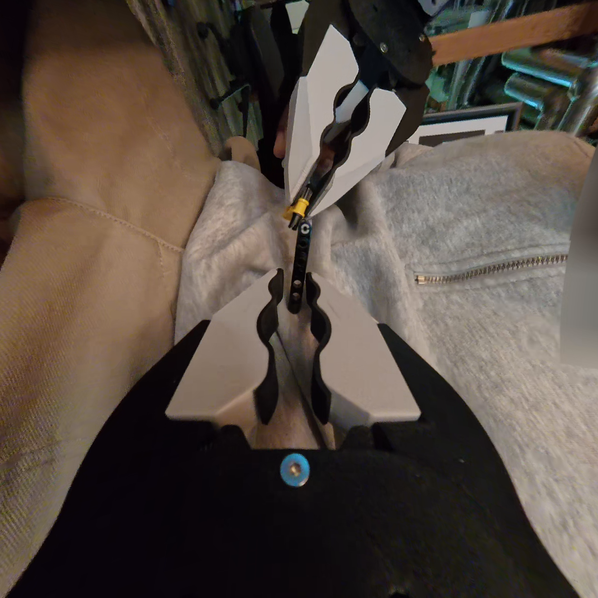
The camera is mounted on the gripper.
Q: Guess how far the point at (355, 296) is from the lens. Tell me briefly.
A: Around 16.8 centimetres.
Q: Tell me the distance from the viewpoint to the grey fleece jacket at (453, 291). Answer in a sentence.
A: It's 17.6 centimetres away.
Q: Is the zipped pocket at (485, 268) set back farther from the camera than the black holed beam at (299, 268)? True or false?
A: True
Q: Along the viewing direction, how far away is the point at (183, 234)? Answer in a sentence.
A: It's 13.5 centimetres away.
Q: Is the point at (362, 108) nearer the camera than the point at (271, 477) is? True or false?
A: False
